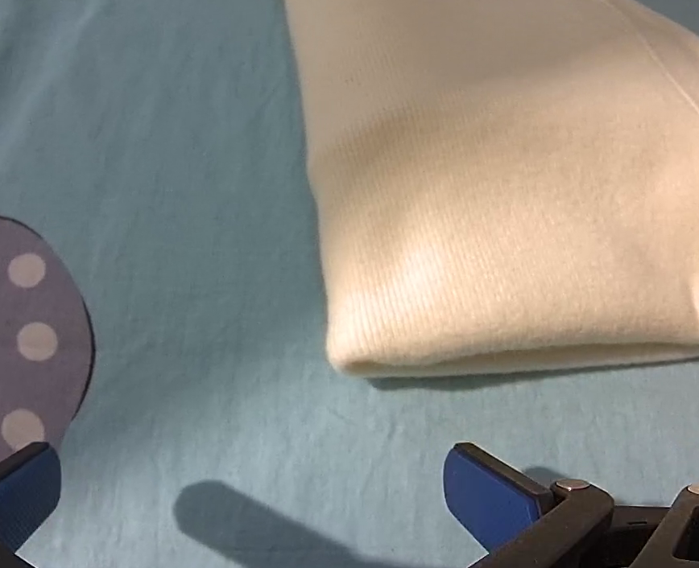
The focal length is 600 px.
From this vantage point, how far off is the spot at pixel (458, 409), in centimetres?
20.0
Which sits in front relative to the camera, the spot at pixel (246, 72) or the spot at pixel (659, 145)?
spot at pixel (659, 145)
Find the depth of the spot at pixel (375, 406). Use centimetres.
19.7
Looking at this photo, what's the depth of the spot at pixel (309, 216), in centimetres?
23.0
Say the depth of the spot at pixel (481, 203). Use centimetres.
19.3
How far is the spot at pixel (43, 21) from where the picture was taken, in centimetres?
27.2
